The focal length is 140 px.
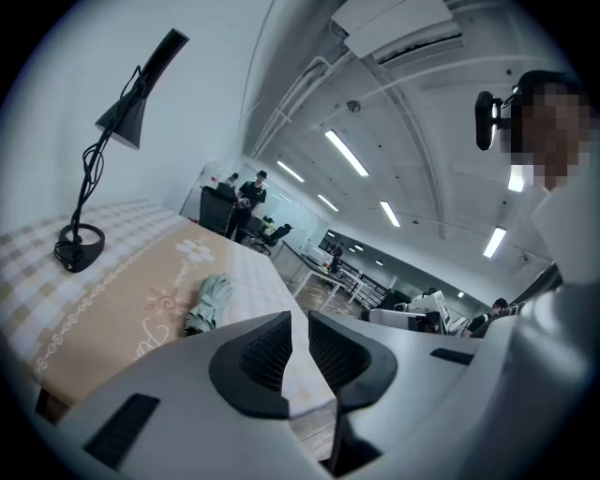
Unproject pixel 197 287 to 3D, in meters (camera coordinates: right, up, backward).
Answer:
(-0.316, -0.143, -0.370)

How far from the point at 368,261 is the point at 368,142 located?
4.238 meters

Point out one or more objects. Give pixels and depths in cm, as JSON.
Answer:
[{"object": "umbrella", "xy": [207, 302], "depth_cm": 27.6}]

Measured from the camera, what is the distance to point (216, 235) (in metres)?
0.867

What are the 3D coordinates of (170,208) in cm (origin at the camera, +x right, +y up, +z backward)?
(-153.5, 38.6, -131.0)

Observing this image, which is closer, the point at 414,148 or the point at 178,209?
the point at 178,209

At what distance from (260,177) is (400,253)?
16.138 feet

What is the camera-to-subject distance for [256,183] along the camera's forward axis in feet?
7.963

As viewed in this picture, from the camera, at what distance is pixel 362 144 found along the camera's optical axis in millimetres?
2850

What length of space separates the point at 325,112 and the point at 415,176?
2.538 m

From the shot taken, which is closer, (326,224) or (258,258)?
(258,258)

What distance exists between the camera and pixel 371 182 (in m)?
3.979

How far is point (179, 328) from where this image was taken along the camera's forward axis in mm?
219

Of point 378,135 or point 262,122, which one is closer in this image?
point 378,135

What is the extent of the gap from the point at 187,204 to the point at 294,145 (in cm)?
434.3

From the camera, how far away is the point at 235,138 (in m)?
2.391

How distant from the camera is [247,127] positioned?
263.2cm

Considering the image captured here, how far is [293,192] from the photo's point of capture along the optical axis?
5540 millimetres
